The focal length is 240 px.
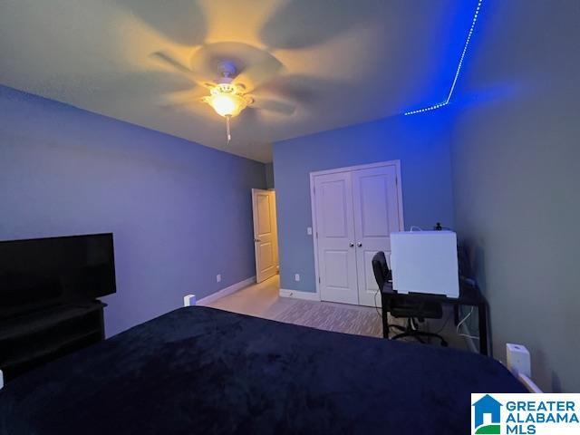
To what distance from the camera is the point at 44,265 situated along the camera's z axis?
203cm

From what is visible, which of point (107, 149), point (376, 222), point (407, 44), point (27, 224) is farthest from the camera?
point (376, 222)

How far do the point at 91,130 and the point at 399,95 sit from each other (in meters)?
3.37

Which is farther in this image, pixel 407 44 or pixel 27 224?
pixel 27 224

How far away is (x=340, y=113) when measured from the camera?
3.04 meters

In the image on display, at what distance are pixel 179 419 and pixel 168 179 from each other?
10.3ft

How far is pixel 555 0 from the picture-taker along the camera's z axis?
0.85 m

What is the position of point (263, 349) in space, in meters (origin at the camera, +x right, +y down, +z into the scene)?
(-0.14, 0.69, 1.26)

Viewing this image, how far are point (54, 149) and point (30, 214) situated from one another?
0.66m

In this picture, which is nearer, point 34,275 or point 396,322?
point 34,275

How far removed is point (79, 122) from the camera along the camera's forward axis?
2.53 metres

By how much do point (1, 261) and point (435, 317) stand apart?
140 inches

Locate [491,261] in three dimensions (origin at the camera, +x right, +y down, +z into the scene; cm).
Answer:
(135, 29, 161)

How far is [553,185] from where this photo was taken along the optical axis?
0.90 meters

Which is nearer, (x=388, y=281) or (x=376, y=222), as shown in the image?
(x=388, y=281)

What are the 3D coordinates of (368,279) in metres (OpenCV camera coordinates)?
(1.12, 0.89, 3.46)

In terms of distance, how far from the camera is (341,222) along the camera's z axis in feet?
11.9

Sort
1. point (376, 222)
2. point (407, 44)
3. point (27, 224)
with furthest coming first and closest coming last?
point (376, 222) → point (27, 224) → point (407, 44)

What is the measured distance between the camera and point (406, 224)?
3.24 meters

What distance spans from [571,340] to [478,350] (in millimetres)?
1570

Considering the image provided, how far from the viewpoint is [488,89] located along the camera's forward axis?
5.07 ft

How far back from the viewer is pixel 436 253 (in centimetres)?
181

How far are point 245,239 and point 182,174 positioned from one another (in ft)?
5.84
